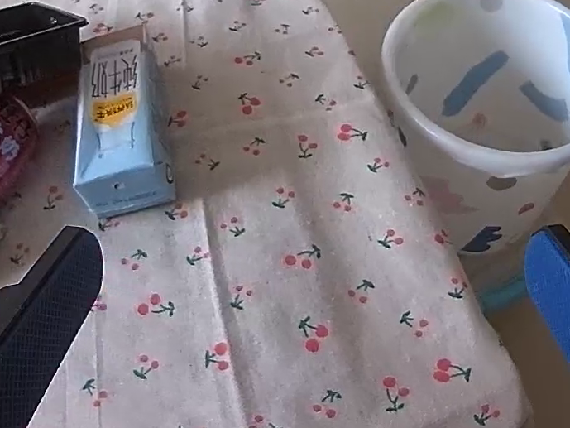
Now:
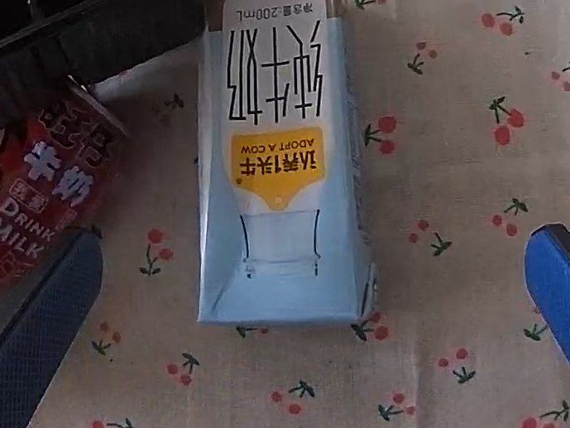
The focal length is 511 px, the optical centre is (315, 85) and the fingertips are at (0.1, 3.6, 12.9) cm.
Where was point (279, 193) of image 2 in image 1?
[115, 120]
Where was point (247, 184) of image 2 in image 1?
[100, 120]
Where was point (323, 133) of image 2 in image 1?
[136, 93]
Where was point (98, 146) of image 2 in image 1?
[23, 128]
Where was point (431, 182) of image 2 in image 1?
[206, 136]
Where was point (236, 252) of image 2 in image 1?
[94, 149]
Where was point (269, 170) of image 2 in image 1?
[110, 113]
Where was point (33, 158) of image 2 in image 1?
out of view
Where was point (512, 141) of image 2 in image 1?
[253, 112]
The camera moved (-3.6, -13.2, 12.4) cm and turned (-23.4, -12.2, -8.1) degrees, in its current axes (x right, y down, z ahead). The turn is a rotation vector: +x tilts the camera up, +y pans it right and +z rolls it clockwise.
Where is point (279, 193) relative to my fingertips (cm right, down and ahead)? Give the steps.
Match in image 1: (115, 120)
Lens distortion: large, but it mostly cancels out here
Corrected for the turn = (115, 120) rotated by (23.4, 12.2, 8.1) degrees = (237, -113)
Disparity in y = -113 - 193 = -306 px
Pixels from centre = -113 - 85 = -198 px
Depth = (focal length * move down - pixels from centre * move ahead) / disparity = (511 * (-13.2) - (-198) * 12.4) / (-306) = (-6745.2 - (-2455.2)) / (-306) = -4290 / (-306) = 14.0 cm
Right of the camera = (x - centre x) * depth / focal length = (279 - 315) * 14.0 / 511 = -1.0 cm
Down from the camera = (y - centre y) * depth / focal length = (193 - 85) * 14.0 / 511 = 3.0 cm
From the fingertips = (right, down, depth) - fingertips = (-1.0, 3.0, 14.0) - (0.1, 3.6, 12.9) = (-1.1, -0.6, 1.1) cm
Is that point where the fingertips would close? maybe
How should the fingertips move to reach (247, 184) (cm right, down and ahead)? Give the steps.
Match in image 1: (100, 120)
Lens distortion: large, but it mostly cancels out here
Corrected for the turn = (100, 120) rotated by (23.4, 12.2, 8.1) degrees = (223, -115)
Disparity in y = -115 - 184 = -299 px
Pixels from centre = -115 - 85 = -200 px
Depth = (focal length * move down - pixels from centre * move ahead) / disparity = (511 * (-13.2) - (-200) * 12.4) / (-299) = (-6745.2 - (-2480)) / (-299) = -4265.2 / (-299) = 14.3 cm
Right of the camera = (x - centre x) * depth / focal length = (247 - 315) * 14.3 / 511 = -1.9 cm
Down from the camera = (y - centre y) * depth / focal length = (184 - 85) * 14.3 / 511 = 2.8 cm
From the fingertips = (right, down, depth) - fingertips = (-1.9, 2.8, 14.3) - (0.1, 3.6, 12.9) = (-2.0, -0.8, 1.4) cm
Is that point where the fingertips would close? no
